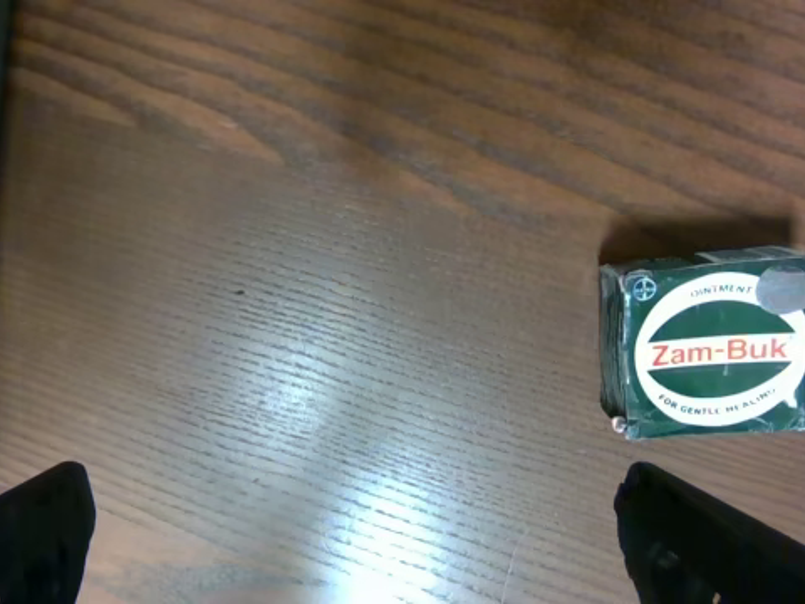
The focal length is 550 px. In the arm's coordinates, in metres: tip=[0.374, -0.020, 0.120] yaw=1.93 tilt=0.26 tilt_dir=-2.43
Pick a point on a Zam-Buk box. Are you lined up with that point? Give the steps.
Zam-Buk box: at (715, 348)
Going straight down, the gripper lands at: (375, 321)
Error right in the picture ≈ 0.117 m
Error up in the picture ≈ 0.001 m
Picture right, in the arm's axes = (cos(yaw), sin(yaw)) = (cos(1.93), sin(1.93)) = (-0.352, 0.936)
Picture up, in the arm's axes = (-sin(yaw), cos(yaw)) = (-0.936, -0.352)
Move = error right · picture right + error up · picture up = 0.117 · (-0.352, 0.936) + 0.001 · (-0.936, -0.352) = (-0.042, 0.109) m
New position = tip + move = (0.374, -0.020) + (-0.042, 0.109) = (0.332, 0.089) m
Distance to move = √((-0.042)² + 0.109²) = 0.117 m
Lined up (within 0.02 m)? 0.117 ≥ 0.02, so no
